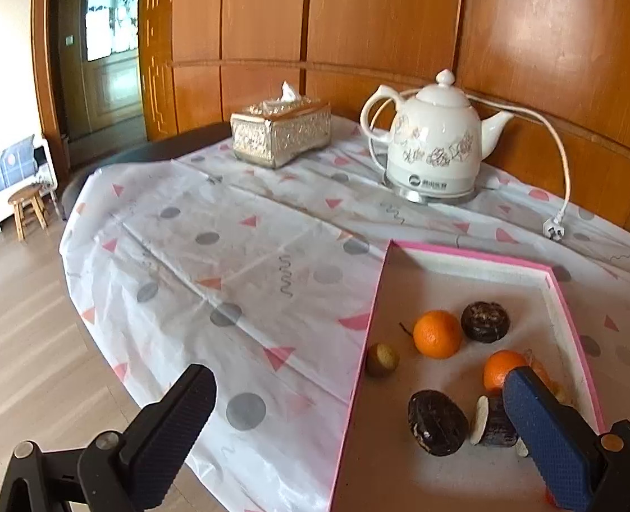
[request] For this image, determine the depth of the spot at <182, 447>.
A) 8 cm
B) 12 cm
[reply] A
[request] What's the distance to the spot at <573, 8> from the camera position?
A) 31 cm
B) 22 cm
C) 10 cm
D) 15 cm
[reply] A
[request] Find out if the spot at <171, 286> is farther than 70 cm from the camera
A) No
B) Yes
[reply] A
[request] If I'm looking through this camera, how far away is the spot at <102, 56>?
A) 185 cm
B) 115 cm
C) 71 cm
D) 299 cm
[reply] D
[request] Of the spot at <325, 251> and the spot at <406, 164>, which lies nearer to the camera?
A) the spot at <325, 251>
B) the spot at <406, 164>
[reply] A
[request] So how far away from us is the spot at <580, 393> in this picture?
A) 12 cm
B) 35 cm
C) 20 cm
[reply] C
